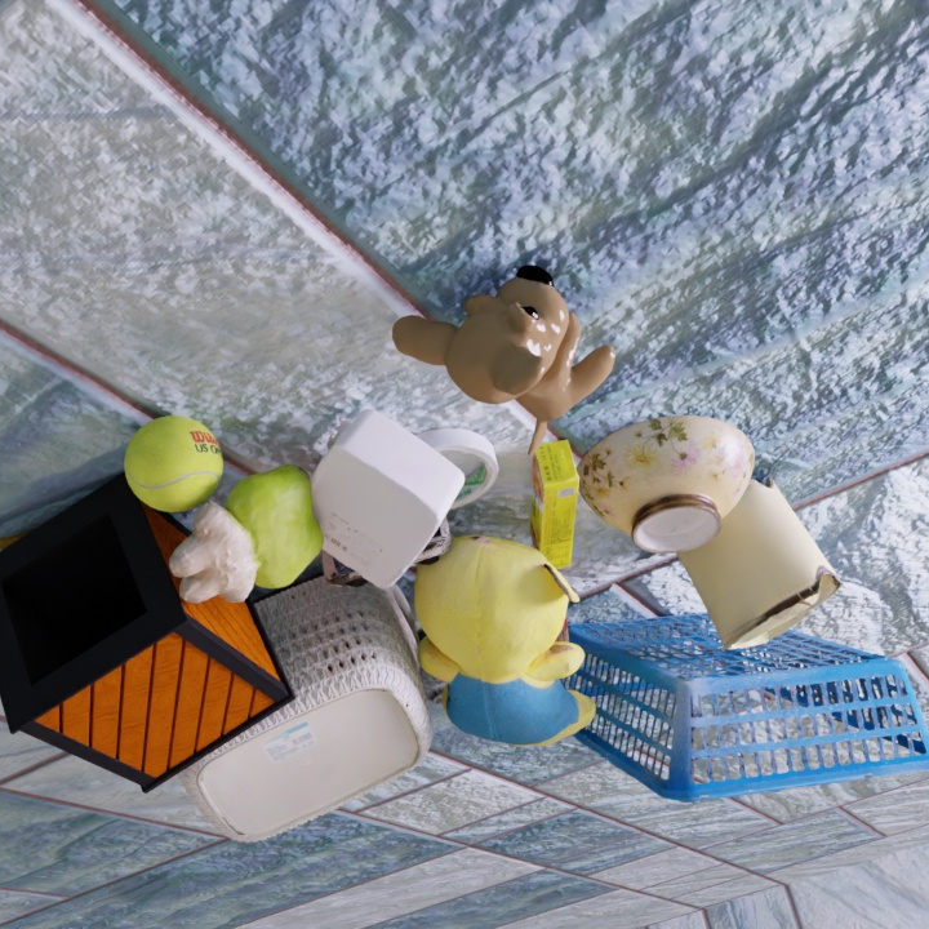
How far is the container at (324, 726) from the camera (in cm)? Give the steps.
Edges: (305, 581), (305, 822)
True span ≈ 21.1 cm
Span in the image = 822 - 581 = 241 px
Focal length ≈ 1180 px
Distance from the camera = focal length · true span / span in the image = 1180 · 21.1 / 241 = 103.3 cm
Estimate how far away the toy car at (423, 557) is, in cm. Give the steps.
Edges: (322, 574), (452, 540)
True span ≈ 10.9 cm
Span in the image = √((452 - 322)² + (574 - 540)²) = 134 px
Distance from the camera = focal length · true span / span in the image = 1180 · 10.9 / 134 = 96.0 cm
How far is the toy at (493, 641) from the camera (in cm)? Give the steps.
Edges: (507, 539), (507, 744)
True span ≈ 17.4 cm
Span in the image = 744 - 539 = 205 px
Distance from the camera = focal length · true span / span in the image = 1180 · 17.4 / 205 = 100.2 cm
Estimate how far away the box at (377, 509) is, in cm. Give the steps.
Edges: (426, 443), (339, 564)
True span ≈ 10.9 cm
Span in the image = √((426 - 339)² + (564 - 443)²) = 149 px
Distance from the camera = focal length · true span / span in the image = 1180 · 10.9 / 149 = 86.3 cm
